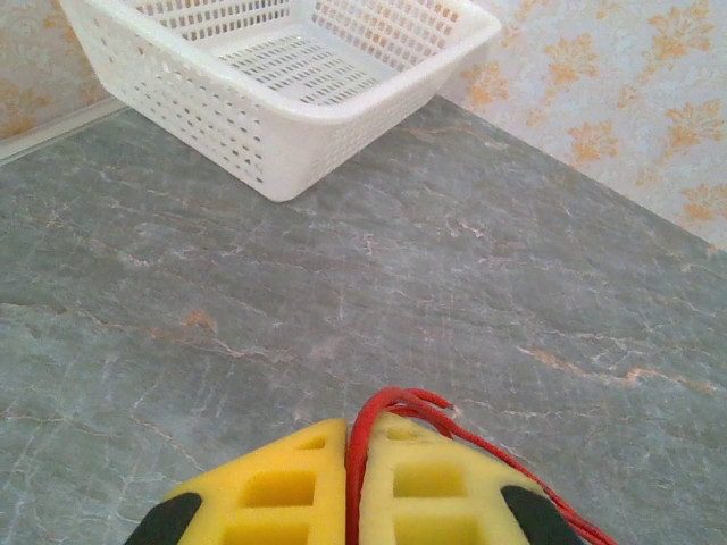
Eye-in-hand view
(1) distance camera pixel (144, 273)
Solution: approx. 268 millimeters
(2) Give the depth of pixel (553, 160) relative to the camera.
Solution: approx. 531 millimeters
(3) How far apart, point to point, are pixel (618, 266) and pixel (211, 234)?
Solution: approx. 372 millimeters
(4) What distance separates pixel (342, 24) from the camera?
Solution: approx. 525 millimeters
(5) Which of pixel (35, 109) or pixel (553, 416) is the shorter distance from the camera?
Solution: pixel (553, 416)
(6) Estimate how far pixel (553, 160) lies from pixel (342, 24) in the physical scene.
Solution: approx. 299 millimeters
